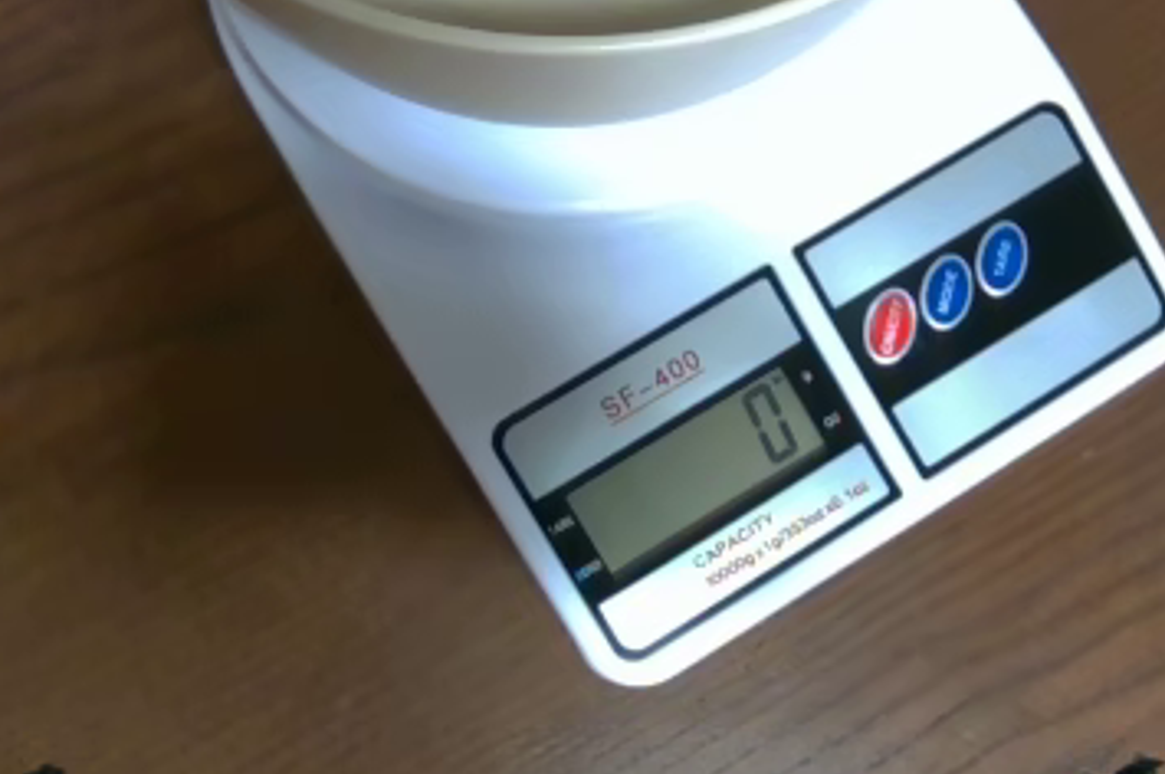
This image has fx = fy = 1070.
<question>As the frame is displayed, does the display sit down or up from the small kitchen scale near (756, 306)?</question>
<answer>down</answer>
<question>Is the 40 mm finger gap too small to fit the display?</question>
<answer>no</answer>
